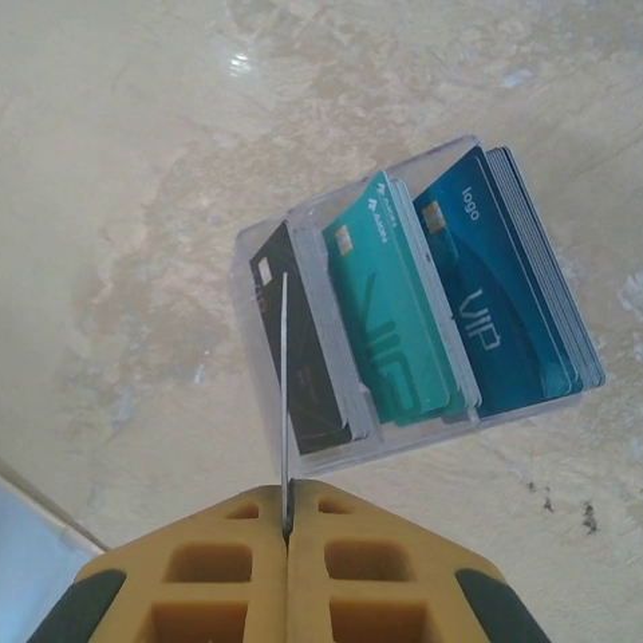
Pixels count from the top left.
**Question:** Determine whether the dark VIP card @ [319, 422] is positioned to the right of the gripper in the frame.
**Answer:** Yes.

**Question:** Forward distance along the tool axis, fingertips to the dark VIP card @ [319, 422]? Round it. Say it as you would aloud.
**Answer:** Nine centimetres.

